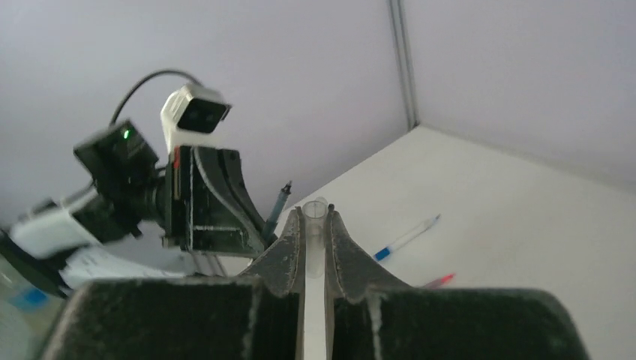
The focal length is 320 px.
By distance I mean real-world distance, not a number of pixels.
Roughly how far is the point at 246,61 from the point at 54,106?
37.6 cm

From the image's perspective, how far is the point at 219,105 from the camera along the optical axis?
0.320 meters

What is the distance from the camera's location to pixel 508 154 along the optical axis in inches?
30.92

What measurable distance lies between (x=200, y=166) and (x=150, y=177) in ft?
0.343

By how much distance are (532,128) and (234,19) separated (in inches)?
28.23

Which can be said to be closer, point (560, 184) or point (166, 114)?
point (166, 114)

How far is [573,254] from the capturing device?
529 mm

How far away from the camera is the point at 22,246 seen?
0.454m

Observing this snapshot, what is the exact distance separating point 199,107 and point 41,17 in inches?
18.50

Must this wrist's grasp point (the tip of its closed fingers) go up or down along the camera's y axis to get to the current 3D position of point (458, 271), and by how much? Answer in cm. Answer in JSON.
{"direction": "down", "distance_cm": 14.3}

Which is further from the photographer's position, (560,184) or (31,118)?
(560,184)

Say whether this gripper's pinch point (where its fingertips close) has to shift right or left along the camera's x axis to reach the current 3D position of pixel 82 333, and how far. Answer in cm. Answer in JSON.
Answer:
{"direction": "left", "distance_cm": 2.1}

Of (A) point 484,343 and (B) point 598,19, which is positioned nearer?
(A) point 484,343

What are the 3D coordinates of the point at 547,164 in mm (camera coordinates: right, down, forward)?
(509, -35, 721)

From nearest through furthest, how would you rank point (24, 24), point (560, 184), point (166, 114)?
point (166, 114) < point (24, 24) < point (560, 184)

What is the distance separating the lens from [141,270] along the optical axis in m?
0.531

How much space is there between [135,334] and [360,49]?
91.2 cm

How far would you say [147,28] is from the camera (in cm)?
61.8

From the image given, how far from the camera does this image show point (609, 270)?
49.1cm

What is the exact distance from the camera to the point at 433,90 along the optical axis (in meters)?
0.943

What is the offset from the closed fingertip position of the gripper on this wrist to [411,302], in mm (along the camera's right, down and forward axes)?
(11, -4, -117)

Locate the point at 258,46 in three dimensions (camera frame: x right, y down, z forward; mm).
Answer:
(-141, -302, 730)

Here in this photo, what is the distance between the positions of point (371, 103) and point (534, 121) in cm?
40.8

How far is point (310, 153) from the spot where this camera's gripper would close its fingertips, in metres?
0.754

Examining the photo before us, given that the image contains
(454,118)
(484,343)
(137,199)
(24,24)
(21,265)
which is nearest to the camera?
(484,343)

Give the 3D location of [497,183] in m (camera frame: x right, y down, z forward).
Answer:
(0.395, 0.007, 0.719)

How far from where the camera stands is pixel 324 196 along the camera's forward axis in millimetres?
868
